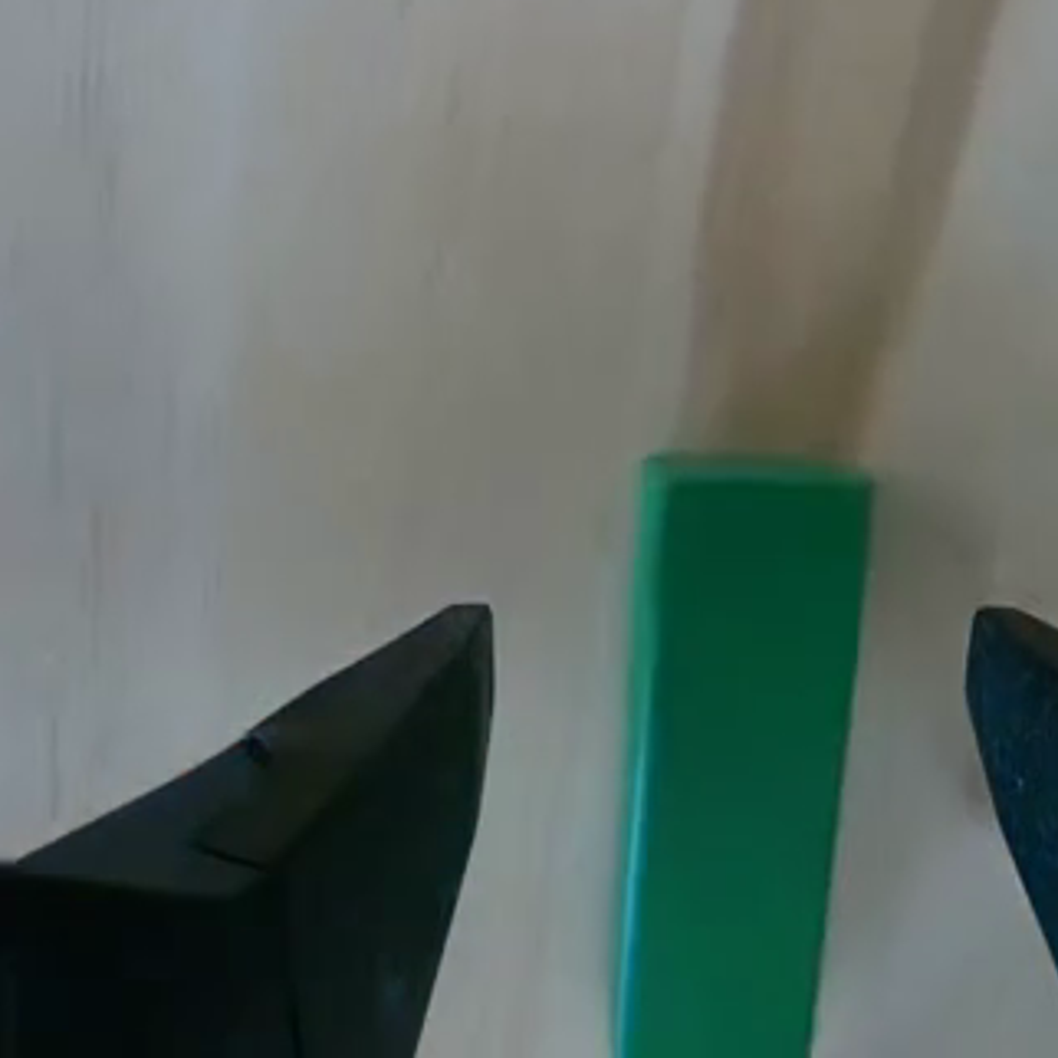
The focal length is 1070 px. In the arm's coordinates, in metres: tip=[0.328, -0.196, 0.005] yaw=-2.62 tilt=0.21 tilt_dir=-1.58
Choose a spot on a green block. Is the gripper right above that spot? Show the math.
Green block: at (754, 520)
Where the gripper would land: (735, 634)
Gap right in the picture ≈ 0.003 m
Gap up in the picture ≈ 0.012 m
Picture right, in the arm's axes = (cos(yaw), sin(yaw)) = (cos(-2.62), sin(-2.62)) = (-0.867, -0.498)
Picture up, in the arm's axes = (-sin(yaw), cos(yaw)) = (0.498, -0.867)
Move = gap right * picture right + gap up * picture up = 0.003 * (-0.867, -0.498) + 0.012 * (0.498, -0.867) = (0.003, -0.012) m
Goal = tip + move = (0.328, -0.196) + (0.003, -0.012) = (0.331, -0.208) m
Length of the move = sqrt(0.003^2 + (-0.012)^2) = 0.012 m
Lined up (within 0.02 m)? 0.012 < 0.02, so yes
